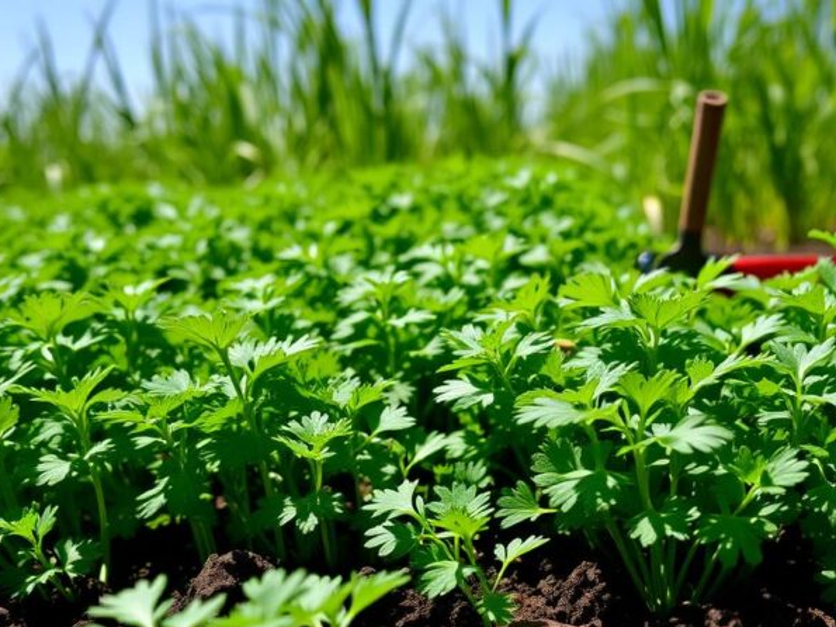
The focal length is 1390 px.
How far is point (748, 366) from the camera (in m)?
0.62
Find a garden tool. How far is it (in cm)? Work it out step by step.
Pixel: (694, 189)
Edge pixels: (677, 270), (717, 92)
Apparent size = sqrt((717 - 677)**2 + (270 - 92)**2) = 182 px
Physical size ~ 11.6 cm
Distance from the camera = focal length * physical size / apparent size = 1390 * 11.6 / 182 = 88.6 cm
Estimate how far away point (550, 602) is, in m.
0.63
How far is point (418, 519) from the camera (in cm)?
60.9
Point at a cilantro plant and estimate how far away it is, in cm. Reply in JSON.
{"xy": [787, 425], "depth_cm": 62.4}
